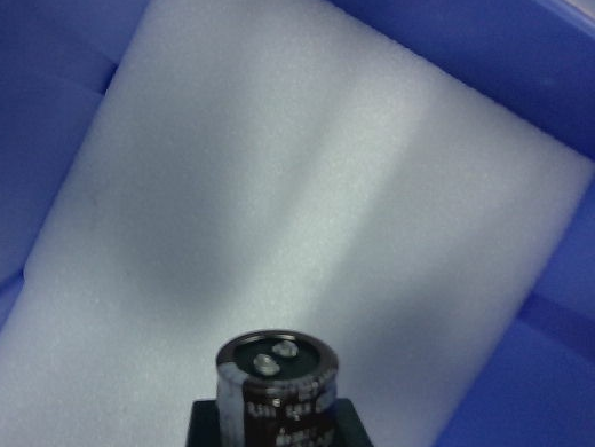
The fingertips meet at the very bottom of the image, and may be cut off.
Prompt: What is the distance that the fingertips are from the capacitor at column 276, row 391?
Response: 4.6 centimeters

